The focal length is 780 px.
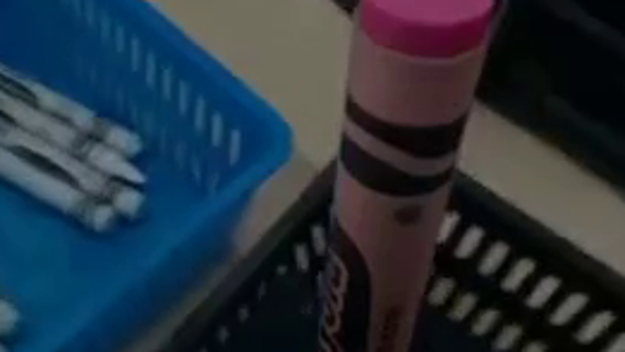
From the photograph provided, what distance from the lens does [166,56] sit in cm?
20.5

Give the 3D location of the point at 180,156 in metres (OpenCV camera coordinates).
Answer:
(-0.040, -0.006, 0.232)

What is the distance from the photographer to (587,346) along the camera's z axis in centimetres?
18.7

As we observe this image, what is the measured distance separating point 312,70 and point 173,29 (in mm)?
77

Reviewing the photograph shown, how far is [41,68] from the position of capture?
256mm

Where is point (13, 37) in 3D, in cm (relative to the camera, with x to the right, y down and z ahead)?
(-10.3, -4.8, 26.2)

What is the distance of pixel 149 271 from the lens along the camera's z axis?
0.556ft

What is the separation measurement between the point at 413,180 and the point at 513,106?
206 mm

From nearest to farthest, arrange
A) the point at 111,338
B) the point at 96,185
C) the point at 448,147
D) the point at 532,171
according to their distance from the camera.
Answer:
1. the point at 448,147
2. the point at 111,338
3. the point at 96,185
4. the point at 532,171

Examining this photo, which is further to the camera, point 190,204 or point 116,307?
point 190,204

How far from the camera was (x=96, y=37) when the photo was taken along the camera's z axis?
0.751ft

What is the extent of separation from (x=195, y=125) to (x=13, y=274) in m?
0.070

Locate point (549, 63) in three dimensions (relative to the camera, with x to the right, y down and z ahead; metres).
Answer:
(0.073, -0.035, 0.246)

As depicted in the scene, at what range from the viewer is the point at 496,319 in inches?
7.97

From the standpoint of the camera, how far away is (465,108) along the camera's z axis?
0.060 metres

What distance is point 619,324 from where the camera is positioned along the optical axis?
0.178 m

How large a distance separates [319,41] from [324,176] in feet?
0.330

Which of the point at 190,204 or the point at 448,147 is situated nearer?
the point at 448,147

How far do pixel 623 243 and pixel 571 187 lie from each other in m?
0.023

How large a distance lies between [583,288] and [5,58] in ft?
0.641

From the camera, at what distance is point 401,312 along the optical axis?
0.234 feet

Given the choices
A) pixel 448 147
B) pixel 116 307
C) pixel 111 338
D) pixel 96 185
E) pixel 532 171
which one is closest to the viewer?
pixel 448 147

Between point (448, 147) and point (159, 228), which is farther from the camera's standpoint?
point (159, 228)
